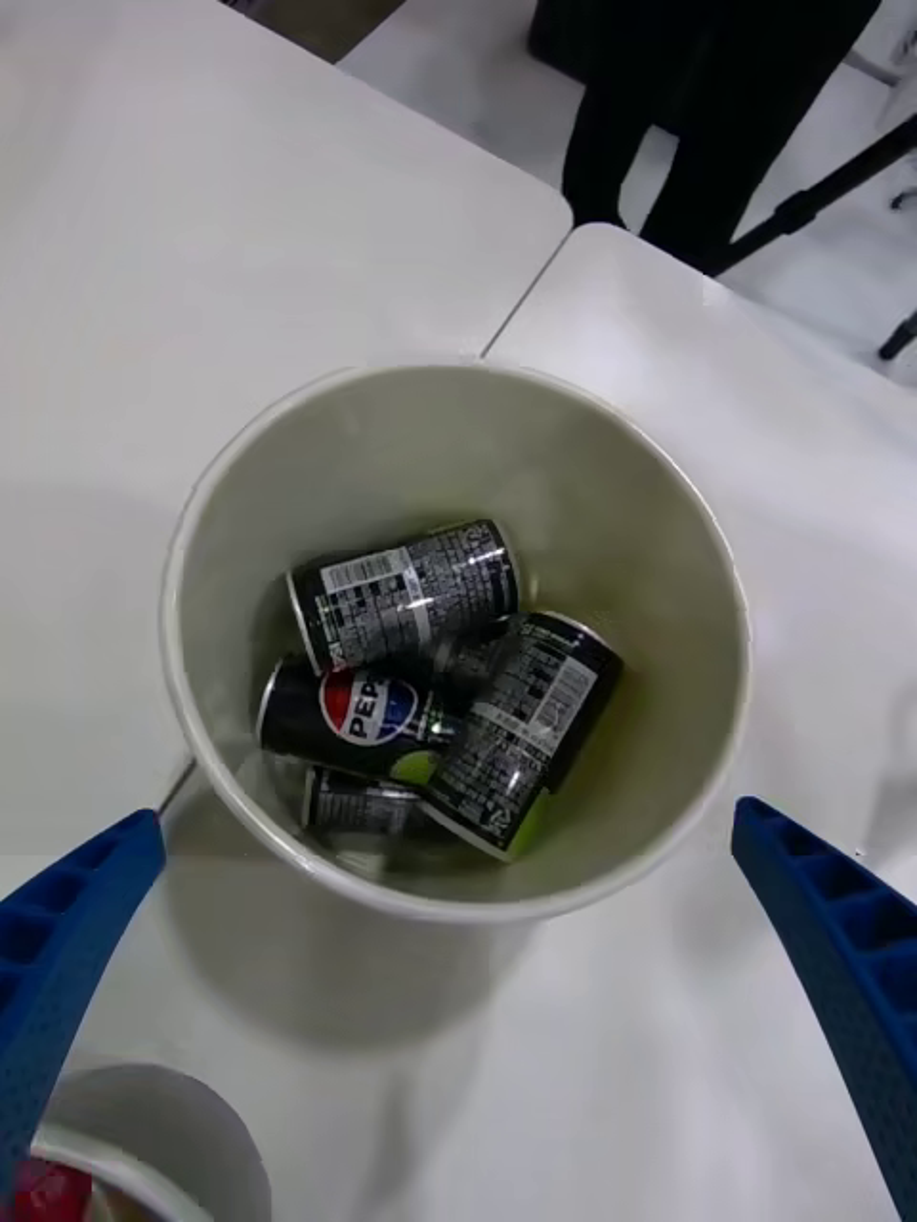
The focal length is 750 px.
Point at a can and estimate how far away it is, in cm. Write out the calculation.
Pixel: (400, 587)
Opposite edges: (299, 622), (516, 569)
Size in the image = √((516 - 299)² + (622 - 569)²) = 223 px
Physical size ≈ 10.6 cm
Depth = focal length × physical size / size in the image = 750 × 10.6 / 223 = 35.7 cm
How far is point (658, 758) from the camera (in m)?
0.301
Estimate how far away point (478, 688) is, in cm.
36.0
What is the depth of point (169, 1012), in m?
0.394
